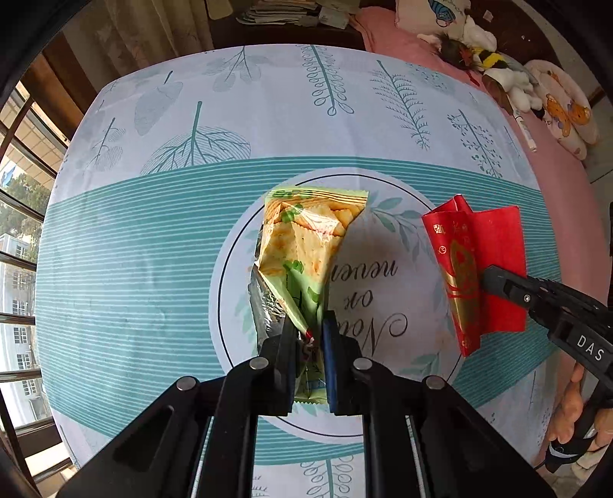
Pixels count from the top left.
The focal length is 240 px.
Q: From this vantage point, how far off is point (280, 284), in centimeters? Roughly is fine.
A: 11 cm
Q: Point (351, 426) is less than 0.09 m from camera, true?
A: no
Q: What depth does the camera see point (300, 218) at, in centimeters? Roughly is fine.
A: 10 cm
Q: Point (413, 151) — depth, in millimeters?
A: 185 mm
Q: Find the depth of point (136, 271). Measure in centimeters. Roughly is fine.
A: 14 cm
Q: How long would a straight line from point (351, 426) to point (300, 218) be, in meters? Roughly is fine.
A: 0.14 m
